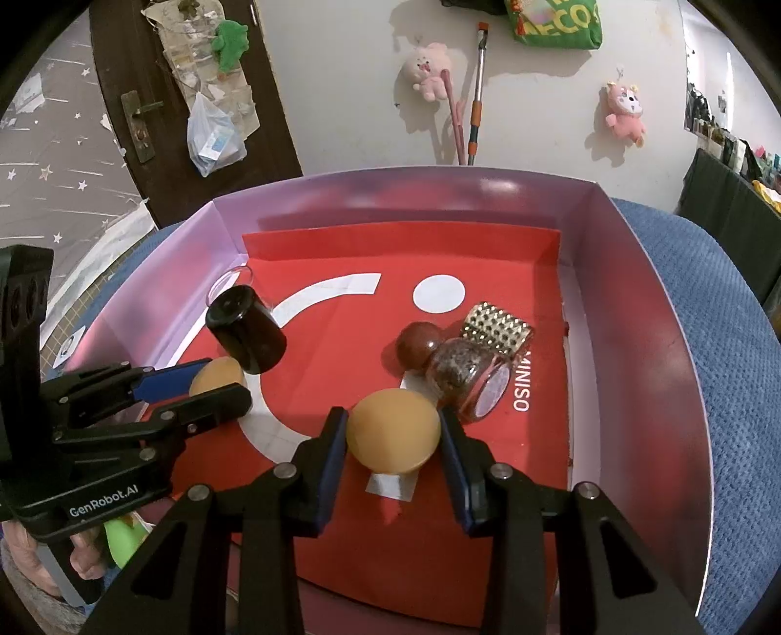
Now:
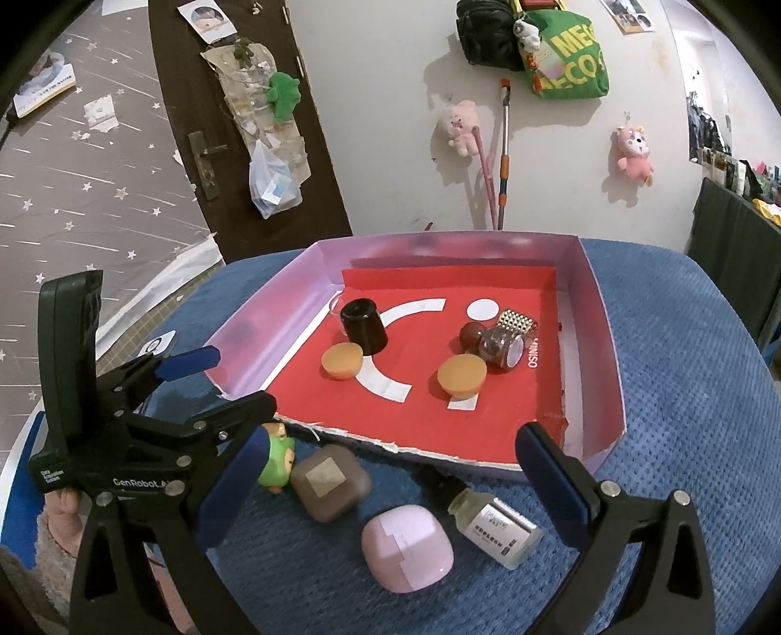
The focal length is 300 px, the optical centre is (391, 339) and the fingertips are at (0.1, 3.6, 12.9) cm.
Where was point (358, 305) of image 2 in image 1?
[229, 298]
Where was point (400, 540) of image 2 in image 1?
out of view
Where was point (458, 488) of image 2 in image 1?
out of view
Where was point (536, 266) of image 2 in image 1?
[528, 226]
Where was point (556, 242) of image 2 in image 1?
[563, 189]
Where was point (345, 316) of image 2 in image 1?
[209, 319]
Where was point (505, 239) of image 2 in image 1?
[481, 182]
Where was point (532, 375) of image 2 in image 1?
[521, 428]
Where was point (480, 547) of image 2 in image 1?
out of view
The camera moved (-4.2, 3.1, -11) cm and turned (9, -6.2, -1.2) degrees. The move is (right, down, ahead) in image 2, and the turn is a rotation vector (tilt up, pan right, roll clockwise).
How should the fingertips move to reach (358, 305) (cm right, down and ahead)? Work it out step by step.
Match in image 1: (229, 298)
Lens distortion: too large to triangulate
Depth ≈ 27.4 cm
Right of the camera = (x − centre x) × depth ÷ focal length = (358 − 391) × 27.4 ÷ 300 = -3.0 cm
Down from the camera = (y − centre y) × depth ÷ focal length = (305 − 339) × 27.4 ÷ 300 = -3.1 cm
From the fingertips = (right, down, depth) − fingertips = (-3.0, -3.1, 27.4) − (0.1, 3.6, 12.9) = (-3.1, -6.7, 14.5) cm
Between the fingers? no
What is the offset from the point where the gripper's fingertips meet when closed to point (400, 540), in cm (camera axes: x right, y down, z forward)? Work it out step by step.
Match in image 1: out of view, so can't triangulate
Depth ≈ 13.3 cm
Right of the camera ≈ 0.5 cm
Down from the camera ≈ 10.6 cm
From the fingertips = (right, down, depth) − fingertips = (0.5, 10.6, 13.3) − (0.1, 3.6, 12.9) = (0.4, 7.0, 0.4) cm
Between the fingers? no
